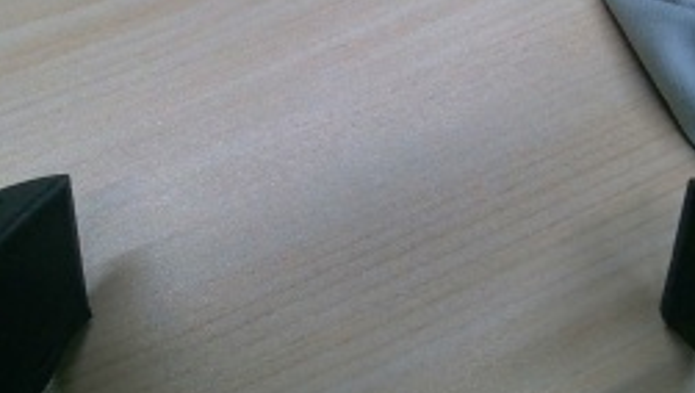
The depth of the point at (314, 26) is 12 cm.
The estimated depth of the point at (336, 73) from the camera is 12 cm.
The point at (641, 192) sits 11 cm from the camera.
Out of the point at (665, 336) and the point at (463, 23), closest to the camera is the point at (665, 336).
